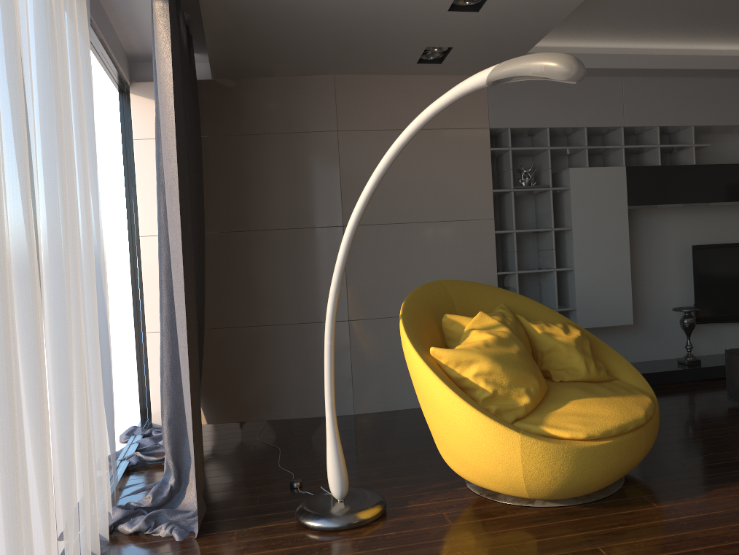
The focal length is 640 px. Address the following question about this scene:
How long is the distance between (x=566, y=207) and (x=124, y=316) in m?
3.31

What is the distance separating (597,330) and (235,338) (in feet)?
9.82

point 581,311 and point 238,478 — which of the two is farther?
point 581,311

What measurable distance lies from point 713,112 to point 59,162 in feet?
16.0

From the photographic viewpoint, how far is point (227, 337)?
4825 mm

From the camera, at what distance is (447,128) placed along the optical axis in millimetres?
4818

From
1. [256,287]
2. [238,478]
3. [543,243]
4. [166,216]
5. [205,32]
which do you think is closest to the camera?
[166,216]

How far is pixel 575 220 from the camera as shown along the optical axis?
195 inches

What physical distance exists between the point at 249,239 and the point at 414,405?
1.73 m

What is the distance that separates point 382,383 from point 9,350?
3278 mm

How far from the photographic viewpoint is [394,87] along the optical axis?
188 inches

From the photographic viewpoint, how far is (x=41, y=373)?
2.00m

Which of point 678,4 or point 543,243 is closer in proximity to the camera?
point 678,4

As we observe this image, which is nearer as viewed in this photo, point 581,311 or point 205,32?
point 205,32

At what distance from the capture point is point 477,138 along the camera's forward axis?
4.84 metres

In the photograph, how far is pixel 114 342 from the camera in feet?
12.5

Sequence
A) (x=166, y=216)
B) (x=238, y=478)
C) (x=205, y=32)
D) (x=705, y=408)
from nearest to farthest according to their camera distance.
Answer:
1. (x=166, y=216)
2. (x=238, y=478)
3. (x=205, y=32)
4. (x=705, y=408)

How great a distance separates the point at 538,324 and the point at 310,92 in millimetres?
2473

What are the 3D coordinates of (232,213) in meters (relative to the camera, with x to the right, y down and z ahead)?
(-0.98, -0.47, 4.79)

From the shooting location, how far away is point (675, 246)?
545 cm

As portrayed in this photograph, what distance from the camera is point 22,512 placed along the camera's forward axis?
188 cm

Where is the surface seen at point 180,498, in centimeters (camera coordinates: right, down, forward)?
(-89, 105, 317)

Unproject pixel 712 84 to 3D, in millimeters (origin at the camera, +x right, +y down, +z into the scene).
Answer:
(2844, -1602, 5044)
